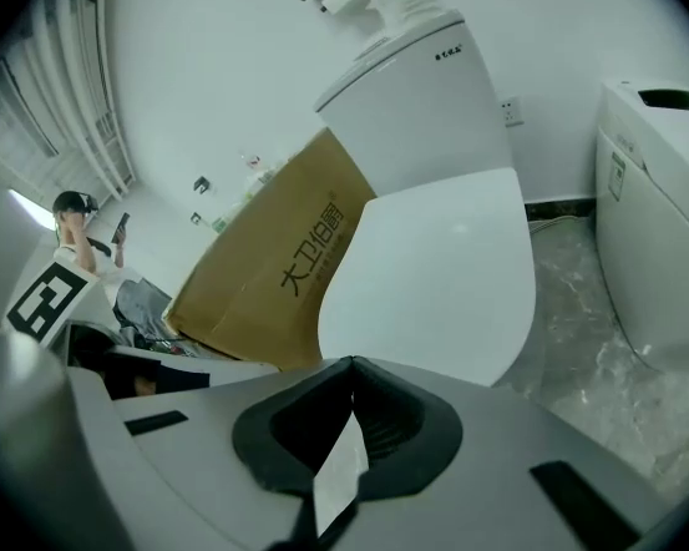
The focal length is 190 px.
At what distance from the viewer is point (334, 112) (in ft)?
1.107

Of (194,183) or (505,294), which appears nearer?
(505,294)

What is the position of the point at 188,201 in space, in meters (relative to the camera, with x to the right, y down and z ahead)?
(-1.937, -0.890, 1.861)

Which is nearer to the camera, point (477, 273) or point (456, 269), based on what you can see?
point (477, 273)

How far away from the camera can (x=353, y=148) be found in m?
0.405

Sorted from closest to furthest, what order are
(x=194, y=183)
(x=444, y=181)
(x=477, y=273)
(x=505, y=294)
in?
(x=505, y=294)
(x=477, y=273)
(x=444, y=181)
(x=194, y=183)

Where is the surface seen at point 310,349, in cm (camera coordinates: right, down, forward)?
(-10.7, 23.3, 56.9)

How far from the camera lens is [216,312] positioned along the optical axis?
390 millimetres

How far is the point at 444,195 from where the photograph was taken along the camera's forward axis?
315mm

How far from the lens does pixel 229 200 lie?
143.9 centimetres

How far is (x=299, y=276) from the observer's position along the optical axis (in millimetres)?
549

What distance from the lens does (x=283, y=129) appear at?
695 millimetres

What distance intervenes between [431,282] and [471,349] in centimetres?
10.9

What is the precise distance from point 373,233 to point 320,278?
0.262m

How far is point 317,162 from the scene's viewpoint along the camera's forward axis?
22.97 inches

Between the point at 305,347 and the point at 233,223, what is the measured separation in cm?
40.3

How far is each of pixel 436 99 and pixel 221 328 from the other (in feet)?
2.133

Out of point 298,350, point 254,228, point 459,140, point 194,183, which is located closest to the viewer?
point 459,140

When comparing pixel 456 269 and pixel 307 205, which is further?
pixel 307 205

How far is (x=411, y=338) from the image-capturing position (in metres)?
0.238

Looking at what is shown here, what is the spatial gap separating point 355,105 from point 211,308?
1.785ft

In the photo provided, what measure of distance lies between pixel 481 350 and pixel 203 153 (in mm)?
1737

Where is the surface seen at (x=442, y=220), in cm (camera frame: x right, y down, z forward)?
(17.1, -9.6, 29.4)
